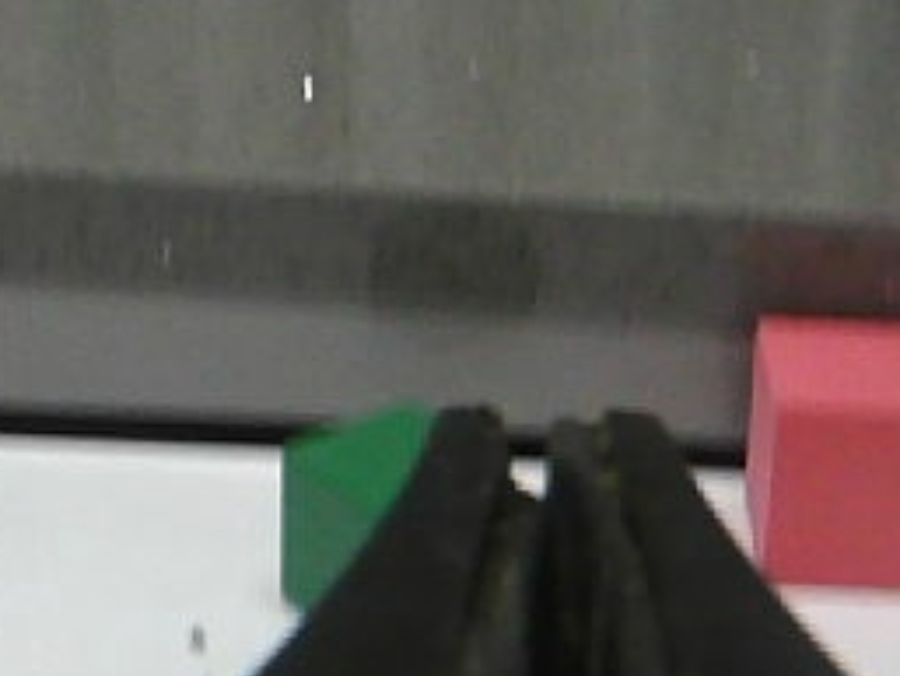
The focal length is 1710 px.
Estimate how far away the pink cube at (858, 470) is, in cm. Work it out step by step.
Physical span ≈ 8.3 cm
Endpoints: (852, 582), (866, 324)
Apparent span = √((866 - 852)² + (582 - 324)²) = 258 px
Depth = focal length · physical span / apparent span = 1710 · 8.3 / 258 = 55.0 cm
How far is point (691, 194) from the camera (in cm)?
58.0
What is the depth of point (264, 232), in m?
0.574
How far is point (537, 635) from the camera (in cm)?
10.8
